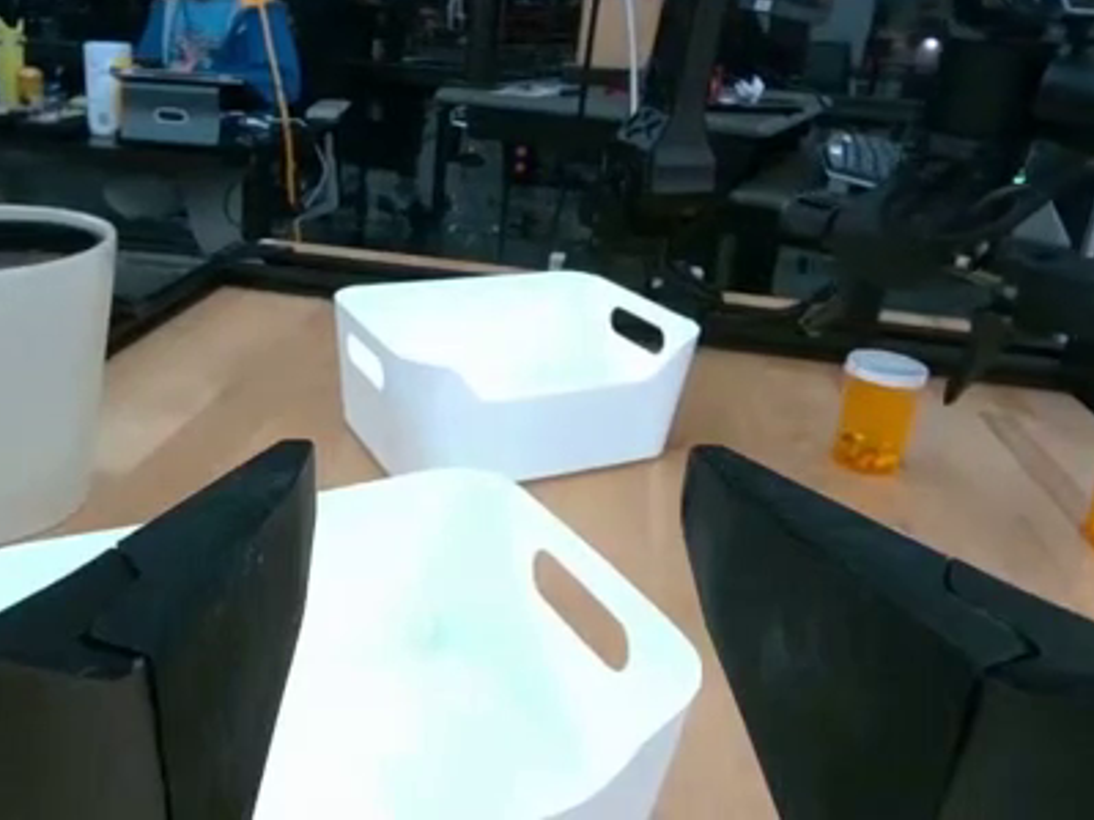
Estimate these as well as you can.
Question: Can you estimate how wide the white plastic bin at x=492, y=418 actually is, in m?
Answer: Roughly 0.204 metres.

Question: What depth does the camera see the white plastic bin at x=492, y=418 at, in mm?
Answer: Roughly 464 millimetres.

